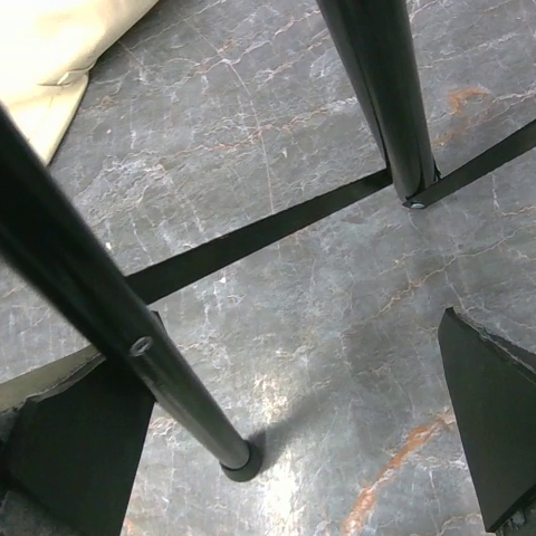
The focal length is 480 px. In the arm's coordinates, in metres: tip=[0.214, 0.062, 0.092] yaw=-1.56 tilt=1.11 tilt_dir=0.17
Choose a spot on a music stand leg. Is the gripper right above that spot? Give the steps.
Music stand leg: pixel (59, 239)
Where the gripper would land: (359, 338)
Error right in the image ≈ -0.008 m
Error up in the image ≈ 0.005 m
Image right, in the arm's axes = (cos(yaw), sin(yaw)) = (cos(-1.56), sin(-1.56)) = (0.011, -1.000)
Image up, in the arm's axes = (-sin(yaw), cos(yaw)) = (1.000, 0.011)
Move = error right * image right + error up * image up = -0.008 * (0.011, -1.000) + 0.005 * (1.000, 0.011) = (0.005, 0.008) m
Goal = tip + move = (0.214, 0.062) + (0.005, 0.008) = (0.219, 0.070) m
Distance to move = sqrt(0.005^2 + 0.008^2) = 0.009 m
Lined up (within 0.02 m)? 0.009 < 0.02, so yes
